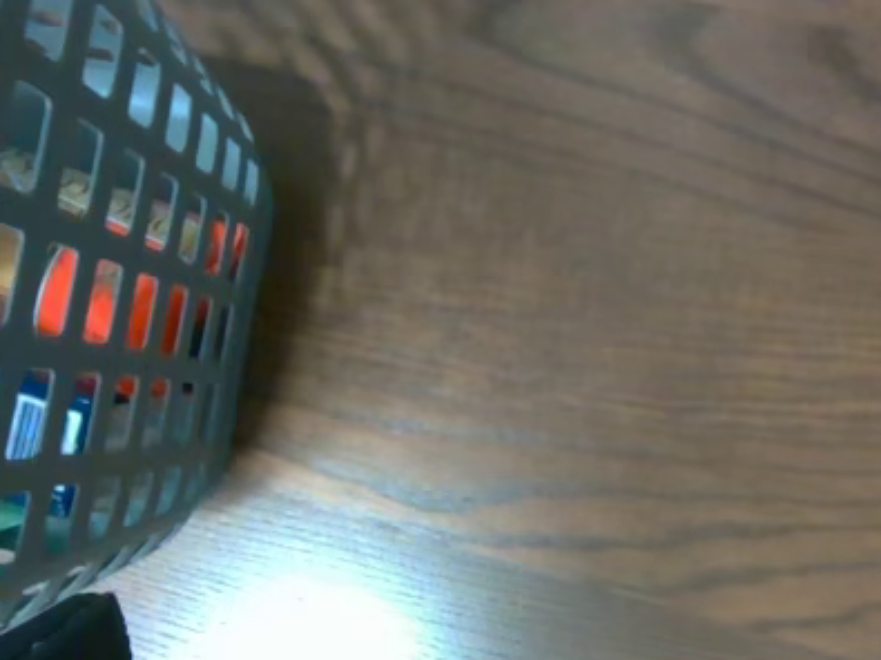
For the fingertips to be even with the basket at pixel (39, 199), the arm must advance 12.1 centimetres.
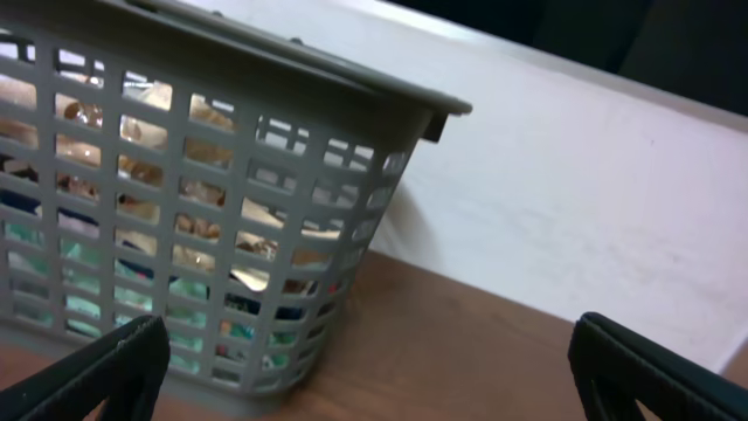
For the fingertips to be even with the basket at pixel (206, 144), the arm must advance 12.7 centimetres.
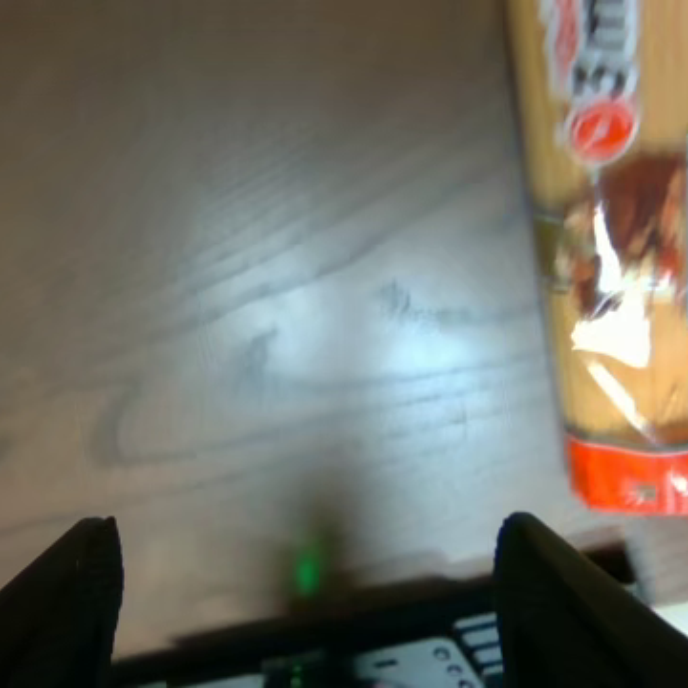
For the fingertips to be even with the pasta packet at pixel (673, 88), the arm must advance 11.2 centimetres.
